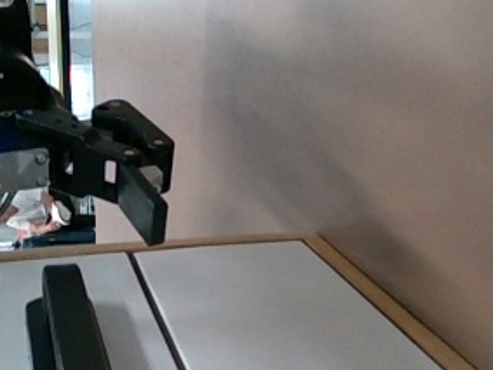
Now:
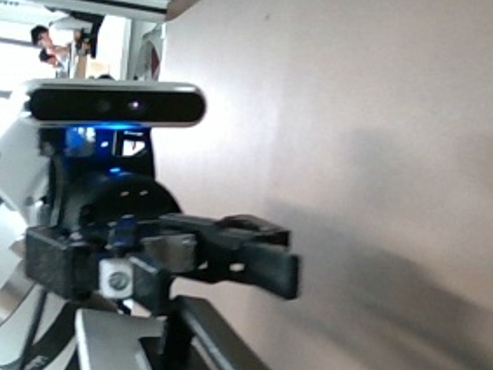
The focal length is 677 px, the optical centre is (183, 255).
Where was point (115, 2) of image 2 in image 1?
out of view
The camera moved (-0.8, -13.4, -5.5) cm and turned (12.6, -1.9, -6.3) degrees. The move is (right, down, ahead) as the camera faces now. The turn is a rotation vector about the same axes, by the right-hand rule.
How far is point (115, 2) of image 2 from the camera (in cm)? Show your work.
Same point in image 1: out of view, so can't triangulate
Estimated depth ≈ 127.3 cm
